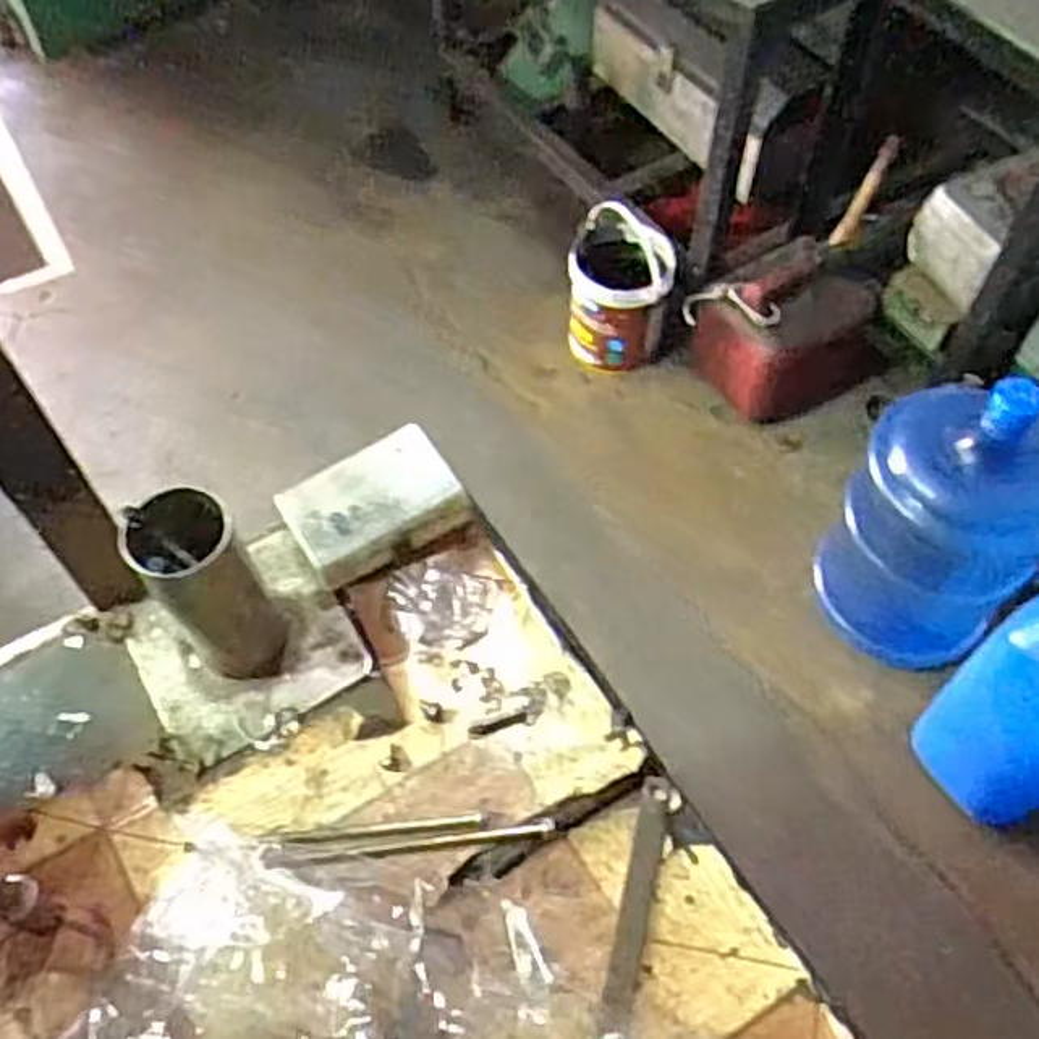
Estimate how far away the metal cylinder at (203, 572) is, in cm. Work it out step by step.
Endpoints: (150, 496), (258, 679)
True size: about 11.0 cm
Apparent size = sqrt((258 - 150)^2 + (679 - 496)^2) = 212 px
Focal length: about 1000 px
Depth = focal length * true size / apparent size = 1000 * 11.0 / 212 = 51.9 cm
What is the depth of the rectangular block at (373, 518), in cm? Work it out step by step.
Endpoints: (299, 547), (449, 466)
True size: about 10.3 cm
Apparent size = sqrt((449 - 299)^2 + (547 - 466)^2) = 170 px
Depth = focal length * true size / apparent size = 1000 * 10.3 / 170 = 60.6 cm
